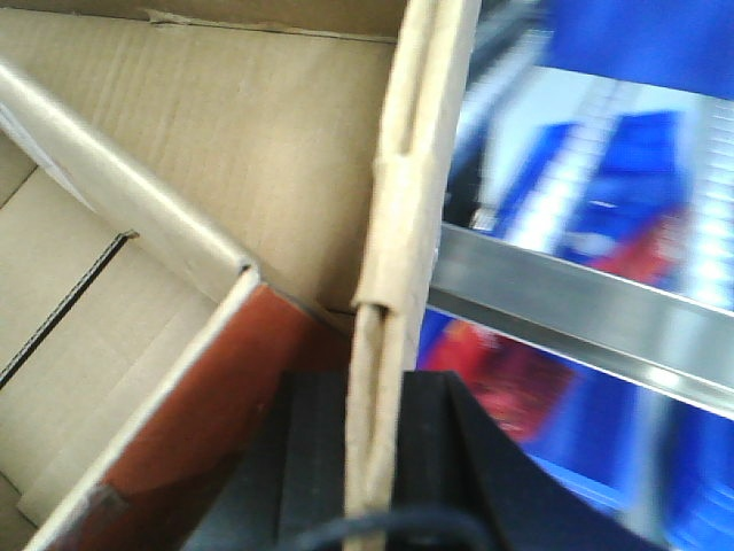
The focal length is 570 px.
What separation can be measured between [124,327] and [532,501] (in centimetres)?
27.0

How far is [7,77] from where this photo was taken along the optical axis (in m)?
0.160

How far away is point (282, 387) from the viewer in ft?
0.325

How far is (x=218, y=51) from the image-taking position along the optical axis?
0.335 m

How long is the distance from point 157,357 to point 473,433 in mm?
235

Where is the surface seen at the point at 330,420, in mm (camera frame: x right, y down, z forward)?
(-6, 25, 87)

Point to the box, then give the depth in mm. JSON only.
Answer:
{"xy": [270, 149], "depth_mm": 305}

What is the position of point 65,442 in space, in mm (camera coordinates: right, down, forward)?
(-149, 92, 282)

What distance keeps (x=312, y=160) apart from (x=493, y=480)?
23.9 centimetres

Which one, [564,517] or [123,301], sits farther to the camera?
[123,301]

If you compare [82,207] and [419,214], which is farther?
[82,207]

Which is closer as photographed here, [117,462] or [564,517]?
[564,517]

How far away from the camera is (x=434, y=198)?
0.114 meters

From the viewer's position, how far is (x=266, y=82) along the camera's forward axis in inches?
12.49

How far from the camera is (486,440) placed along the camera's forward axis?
85 mm

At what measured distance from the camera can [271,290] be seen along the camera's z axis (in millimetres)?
117

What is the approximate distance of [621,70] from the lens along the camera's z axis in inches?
29.46

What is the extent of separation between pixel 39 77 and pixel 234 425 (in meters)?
0.310
